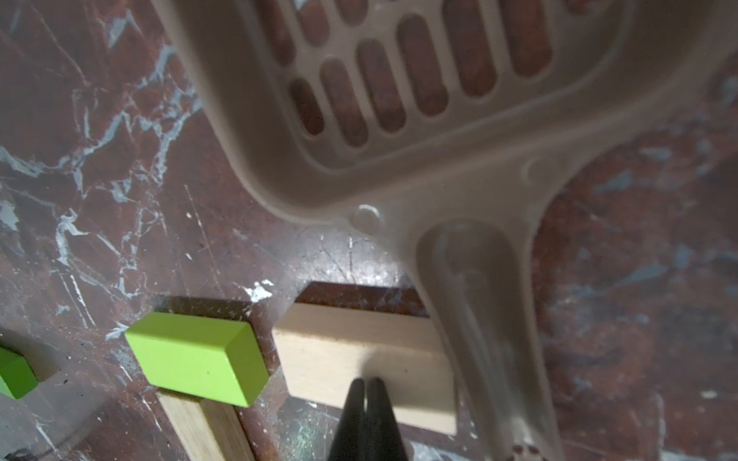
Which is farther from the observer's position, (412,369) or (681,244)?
(412,369)

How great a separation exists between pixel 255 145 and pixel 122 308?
0.475 ft

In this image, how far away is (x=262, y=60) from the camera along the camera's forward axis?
7.8 cm

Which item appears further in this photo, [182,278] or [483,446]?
[182,278]

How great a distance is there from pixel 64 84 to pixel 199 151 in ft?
0.203

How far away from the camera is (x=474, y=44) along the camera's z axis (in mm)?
65

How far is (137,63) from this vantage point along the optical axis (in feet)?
0.315

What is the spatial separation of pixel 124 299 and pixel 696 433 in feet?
0.735

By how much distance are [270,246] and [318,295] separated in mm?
24

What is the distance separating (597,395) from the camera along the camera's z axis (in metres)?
0.091

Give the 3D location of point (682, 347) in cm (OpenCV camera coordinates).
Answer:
(7.8, 2.7, 7.8)

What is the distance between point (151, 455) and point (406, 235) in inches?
10.94

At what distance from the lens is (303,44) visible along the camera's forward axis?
7.6 cm

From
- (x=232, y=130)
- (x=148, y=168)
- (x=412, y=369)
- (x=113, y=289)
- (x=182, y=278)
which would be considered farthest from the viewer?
(x=113, y=289)

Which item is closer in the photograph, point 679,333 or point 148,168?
point 679,333

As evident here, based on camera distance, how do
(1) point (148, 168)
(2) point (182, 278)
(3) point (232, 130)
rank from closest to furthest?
(3) point (232, 130) → (1) point (148, 168) → (2) point (182, 278)

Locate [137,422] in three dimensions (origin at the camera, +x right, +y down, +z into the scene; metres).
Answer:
(-0.159, 0.122, 0.214)

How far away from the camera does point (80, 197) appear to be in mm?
134

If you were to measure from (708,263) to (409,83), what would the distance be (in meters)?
0.076

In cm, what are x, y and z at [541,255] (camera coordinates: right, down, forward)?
(4.4, 0.6, 8.0)

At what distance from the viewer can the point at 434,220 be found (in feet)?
0.201

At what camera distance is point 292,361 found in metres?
0.107

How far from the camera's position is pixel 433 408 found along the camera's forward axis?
3.73 inches
